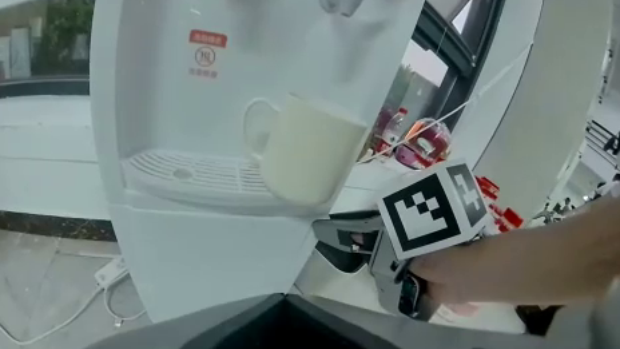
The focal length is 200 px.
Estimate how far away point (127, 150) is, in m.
0.172
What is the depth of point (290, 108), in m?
0.154
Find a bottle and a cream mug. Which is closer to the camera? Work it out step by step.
Bottle: at (394, 131), depth ≈ 71.0 cm
Cream mug: at (307, 147), depth ≈ 15.9 cm
Depths: 15.9 < 71.0
Answer: cream mug
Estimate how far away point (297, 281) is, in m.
0.624
